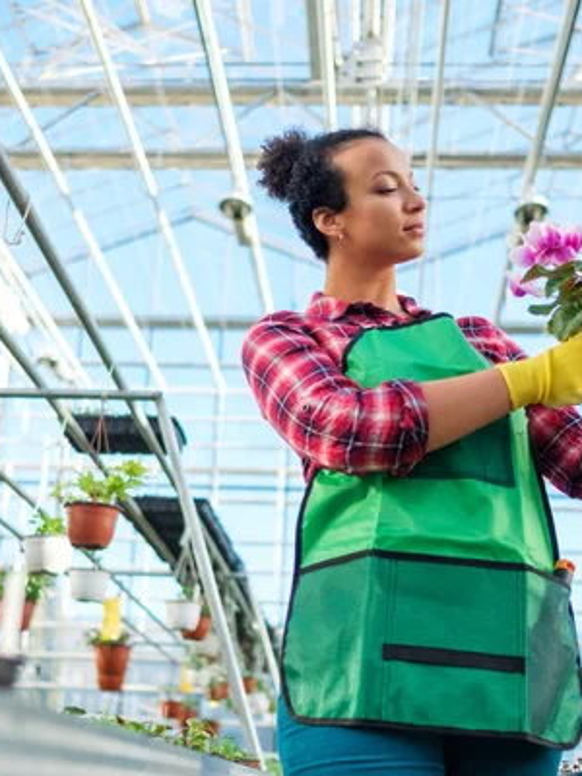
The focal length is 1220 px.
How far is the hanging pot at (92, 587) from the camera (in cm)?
806.2
